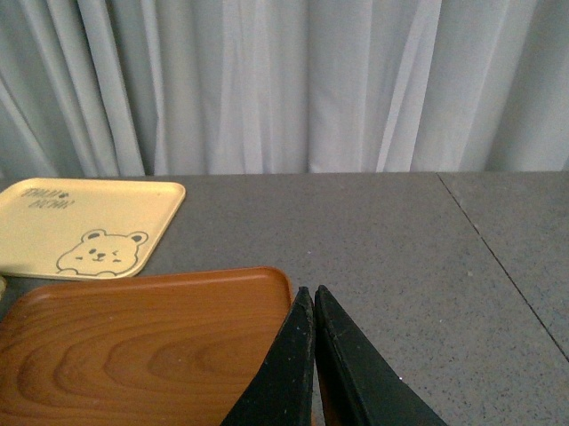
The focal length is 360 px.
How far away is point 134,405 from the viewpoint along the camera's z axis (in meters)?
0.302

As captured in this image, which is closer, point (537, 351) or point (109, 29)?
point (537, 351)

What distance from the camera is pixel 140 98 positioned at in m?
0.582

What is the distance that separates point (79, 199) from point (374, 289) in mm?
489

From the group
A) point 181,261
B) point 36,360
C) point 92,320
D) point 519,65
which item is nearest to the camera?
point 36,360

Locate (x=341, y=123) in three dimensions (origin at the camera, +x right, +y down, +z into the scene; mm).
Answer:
(93, -152, 574)

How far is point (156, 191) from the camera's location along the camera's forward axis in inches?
23.58

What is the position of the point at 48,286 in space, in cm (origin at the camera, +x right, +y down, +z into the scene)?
(-27.3, 8.0, 40.5)

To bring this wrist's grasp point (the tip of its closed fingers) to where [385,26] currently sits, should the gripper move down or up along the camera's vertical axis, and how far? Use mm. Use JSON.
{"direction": "up", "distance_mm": 289}

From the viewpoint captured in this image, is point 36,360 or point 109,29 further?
point 109,29

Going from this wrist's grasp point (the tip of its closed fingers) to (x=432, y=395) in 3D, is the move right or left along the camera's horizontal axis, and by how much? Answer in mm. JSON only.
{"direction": "right", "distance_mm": 122}

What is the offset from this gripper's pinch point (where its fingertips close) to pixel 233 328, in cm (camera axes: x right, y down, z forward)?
(-6.1, 9.3, 26.5)

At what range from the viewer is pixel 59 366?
1.092ft

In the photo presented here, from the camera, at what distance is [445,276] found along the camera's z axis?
429 millimetres

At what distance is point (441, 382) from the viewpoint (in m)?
0.317

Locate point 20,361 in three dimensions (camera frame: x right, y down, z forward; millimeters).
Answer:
(-253, 139, 336)

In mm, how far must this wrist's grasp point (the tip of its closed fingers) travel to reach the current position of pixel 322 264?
353

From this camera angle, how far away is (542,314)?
37.9 centimetres

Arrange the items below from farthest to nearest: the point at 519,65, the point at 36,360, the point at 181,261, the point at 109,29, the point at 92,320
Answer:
the point at 519,65, the point at 109,29, the point at 181,261, the point at 92,320, the point at 36,360

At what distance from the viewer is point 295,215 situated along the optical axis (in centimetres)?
54.1

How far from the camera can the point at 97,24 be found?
0.495m

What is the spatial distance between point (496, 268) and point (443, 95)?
0.918 ft

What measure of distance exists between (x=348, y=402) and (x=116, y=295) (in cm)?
40.1

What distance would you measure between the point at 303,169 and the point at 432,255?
0.292 metres

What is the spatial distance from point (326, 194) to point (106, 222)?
34.5 centimetres

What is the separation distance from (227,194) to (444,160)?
1.270 ft

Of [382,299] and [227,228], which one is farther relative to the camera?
[227,228]
